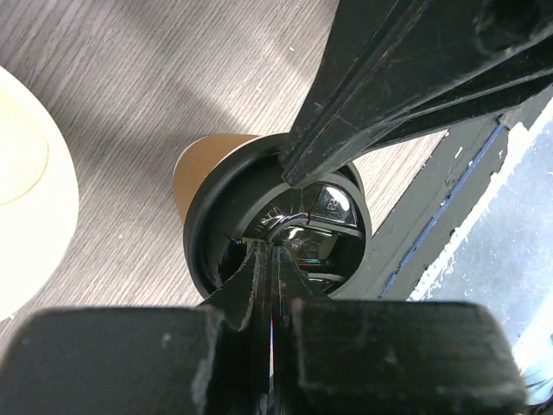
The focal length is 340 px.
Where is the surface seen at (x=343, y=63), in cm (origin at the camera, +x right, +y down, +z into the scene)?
(1.6, -3.4, 8.0)

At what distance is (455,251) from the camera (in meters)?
0.39

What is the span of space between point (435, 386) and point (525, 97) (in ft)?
0.33

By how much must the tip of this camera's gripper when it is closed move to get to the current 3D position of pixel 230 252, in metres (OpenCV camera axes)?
(-0.014, -0.002, -0.023)

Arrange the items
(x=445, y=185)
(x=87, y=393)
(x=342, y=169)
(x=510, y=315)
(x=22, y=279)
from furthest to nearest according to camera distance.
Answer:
(x=510, y=315), (x=445, y=185), (x=342, y=169), (x=22, y=279), (x=87, y=393)

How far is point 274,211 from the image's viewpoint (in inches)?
5.29

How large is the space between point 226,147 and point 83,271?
0.424 ft

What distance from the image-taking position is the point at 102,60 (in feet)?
0.58

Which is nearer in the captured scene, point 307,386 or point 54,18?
point 307,386

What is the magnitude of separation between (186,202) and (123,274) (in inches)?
3.85

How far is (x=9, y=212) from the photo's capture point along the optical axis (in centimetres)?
15.6

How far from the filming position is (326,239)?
0.15 metres

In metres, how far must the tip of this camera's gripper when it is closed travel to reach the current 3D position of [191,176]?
0.05

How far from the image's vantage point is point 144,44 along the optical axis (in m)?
0.18

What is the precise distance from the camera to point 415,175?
12.70 inches

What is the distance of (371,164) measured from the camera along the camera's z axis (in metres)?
0.29

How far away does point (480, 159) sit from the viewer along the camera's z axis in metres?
0.36

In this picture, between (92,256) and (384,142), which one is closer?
(384,142)

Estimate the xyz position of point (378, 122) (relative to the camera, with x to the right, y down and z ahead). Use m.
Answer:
(0.024, -0.020, 0.079)

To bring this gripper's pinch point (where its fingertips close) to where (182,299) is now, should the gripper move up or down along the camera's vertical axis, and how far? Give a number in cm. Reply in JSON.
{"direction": "down", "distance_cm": 4.8}

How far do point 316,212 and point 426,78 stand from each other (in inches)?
3.33

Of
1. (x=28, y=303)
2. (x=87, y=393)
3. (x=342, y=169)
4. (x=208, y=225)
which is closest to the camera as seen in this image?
(x=87, y=393)

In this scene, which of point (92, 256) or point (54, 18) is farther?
point (92, 256)

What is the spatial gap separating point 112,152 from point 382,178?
0.712 feet

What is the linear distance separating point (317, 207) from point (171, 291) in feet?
0.48

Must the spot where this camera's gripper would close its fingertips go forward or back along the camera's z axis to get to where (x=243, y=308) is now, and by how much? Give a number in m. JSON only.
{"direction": "back", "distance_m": 0.071}

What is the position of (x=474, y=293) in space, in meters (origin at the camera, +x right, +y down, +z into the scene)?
(0.263, 0.112, 0.447)
